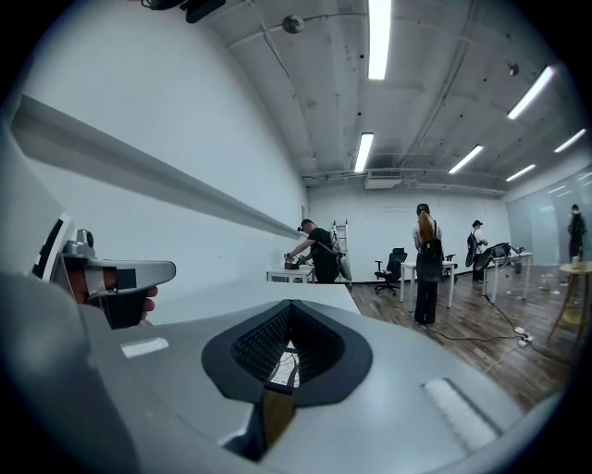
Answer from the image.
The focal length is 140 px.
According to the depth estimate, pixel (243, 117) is 1.2 m from the camera.
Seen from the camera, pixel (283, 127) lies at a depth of 2.2 m.
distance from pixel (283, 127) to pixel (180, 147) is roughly 2.2 m
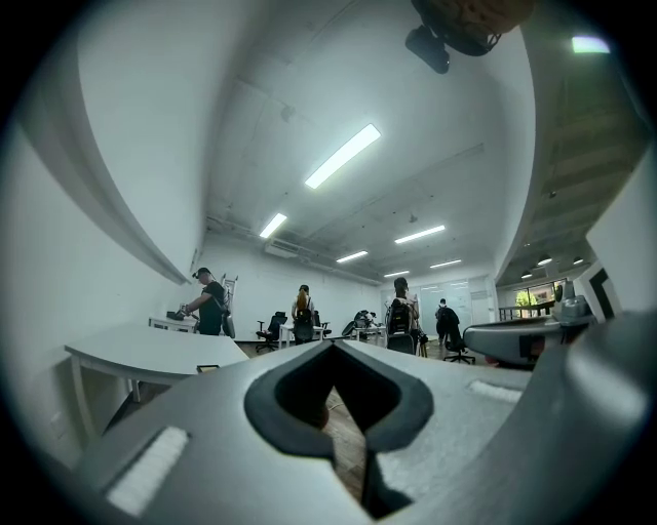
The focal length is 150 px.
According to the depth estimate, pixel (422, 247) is 5.7 m from the camera.
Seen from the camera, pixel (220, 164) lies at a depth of 2.0 m.
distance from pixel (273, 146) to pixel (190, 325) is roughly 2.7 m
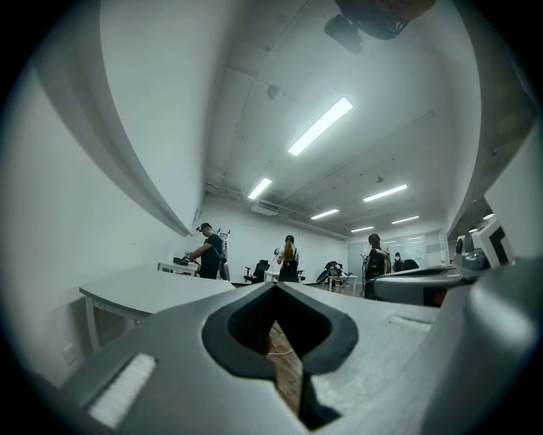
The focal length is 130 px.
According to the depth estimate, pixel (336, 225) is 6.3 m from the camera.
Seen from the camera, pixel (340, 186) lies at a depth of 3.8 m.
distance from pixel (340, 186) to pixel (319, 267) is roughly 4.2 m
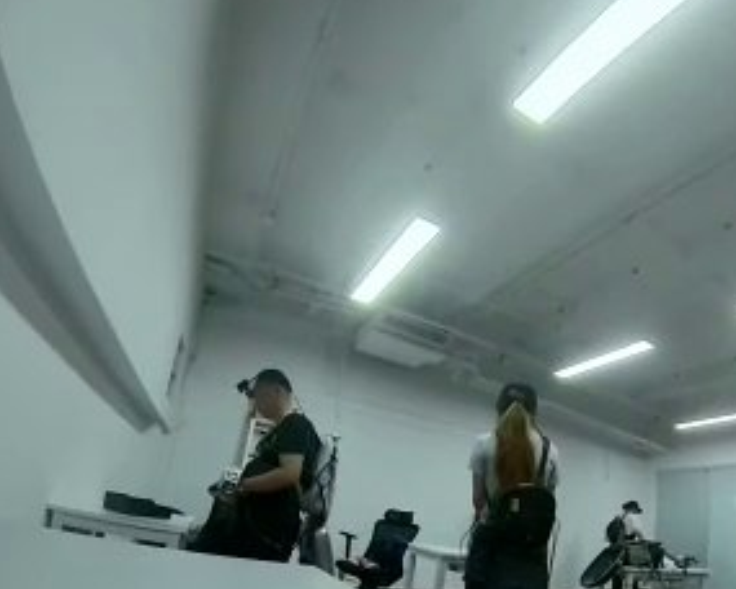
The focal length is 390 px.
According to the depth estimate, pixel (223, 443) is 3.6 m from the camera.
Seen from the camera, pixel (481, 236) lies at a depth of 3.6 m.
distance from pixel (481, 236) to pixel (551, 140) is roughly 1.1 m
